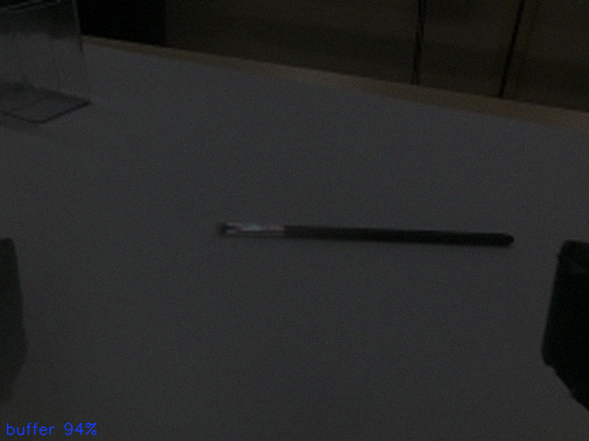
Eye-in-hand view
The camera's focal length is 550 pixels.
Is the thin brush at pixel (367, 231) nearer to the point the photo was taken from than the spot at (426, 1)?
Yes.
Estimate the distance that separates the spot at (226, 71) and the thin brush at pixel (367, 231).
28.8 cm.
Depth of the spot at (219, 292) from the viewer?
24.9 cm.
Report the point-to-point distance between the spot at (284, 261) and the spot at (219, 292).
3.9 cm.
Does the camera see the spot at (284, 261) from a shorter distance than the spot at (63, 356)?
No.
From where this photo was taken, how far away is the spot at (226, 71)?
51.4 cm.
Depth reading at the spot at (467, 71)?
148.7 cm.
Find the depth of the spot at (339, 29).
155.1 cm.
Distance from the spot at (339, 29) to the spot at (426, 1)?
24.3 cm.
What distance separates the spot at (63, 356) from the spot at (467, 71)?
145.6 cm.
